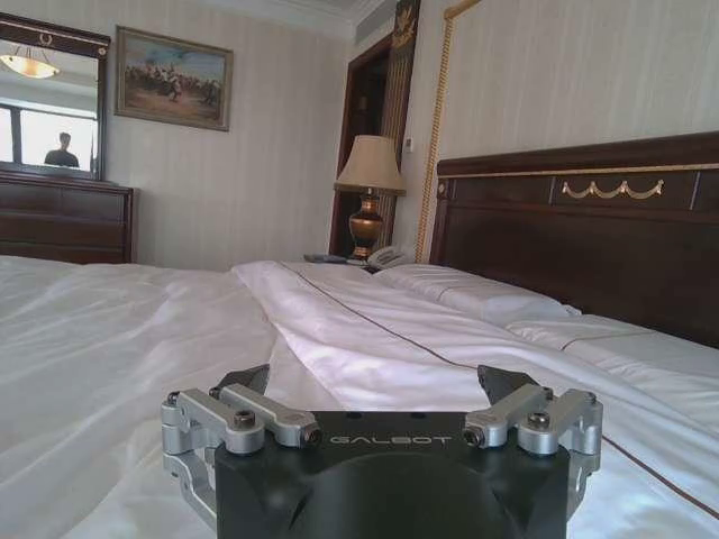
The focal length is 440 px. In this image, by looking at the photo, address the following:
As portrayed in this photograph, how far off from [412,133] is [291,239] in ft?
5.10

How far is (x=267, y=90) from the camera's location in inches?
136.50

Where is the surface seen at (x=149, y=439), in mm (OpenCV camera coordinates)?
(-244, 200, 523)

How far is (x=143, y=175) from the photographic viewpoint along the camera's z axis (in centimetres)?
324.8

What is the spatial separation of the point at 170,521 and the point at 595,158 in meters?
1.46

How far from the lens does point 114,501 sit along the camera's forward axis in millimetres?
417

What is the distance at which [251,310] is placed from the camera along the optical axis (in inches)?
44.45

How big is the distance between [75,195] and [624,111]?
2915 mm

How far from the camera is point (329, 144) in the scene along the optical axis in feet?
12.21

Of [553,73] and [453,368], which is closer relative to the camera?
[453,368]

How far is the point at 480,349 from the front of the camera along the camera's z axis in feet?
2.26

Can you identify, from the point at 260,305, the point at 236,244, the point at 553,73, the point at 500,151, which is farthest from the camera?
the point at 236,244

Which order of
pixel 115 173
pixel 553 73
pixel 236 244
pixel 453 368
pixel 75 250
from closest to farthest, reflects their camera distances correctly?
1. pixel 453 368
2. pixel 553 73
3. pixel 75 250
4. pixel 115 173
5. pixel 236 244

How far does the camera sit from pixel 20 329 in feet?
2.67

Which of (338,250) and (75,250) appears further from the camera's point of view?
(338,250)

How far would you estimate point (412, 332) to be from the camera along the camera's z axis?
80.4 centimetres

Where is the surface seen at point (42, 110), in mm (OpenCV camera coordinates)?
(-2097, -1099, 2927)

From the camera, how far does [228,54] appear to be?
3.31m

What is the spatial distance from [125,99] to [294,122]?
1.25 meters

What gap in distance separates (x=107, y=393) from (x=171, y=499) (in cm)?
27.8

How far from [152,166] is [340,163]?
1461 millimetres

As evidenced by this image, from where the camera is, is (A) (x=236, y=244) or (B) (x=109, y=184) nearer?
(B) (x=109, y=184)

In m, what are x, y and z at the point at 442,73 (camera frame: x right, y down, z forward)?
(0.466, -1.059, 2.309)
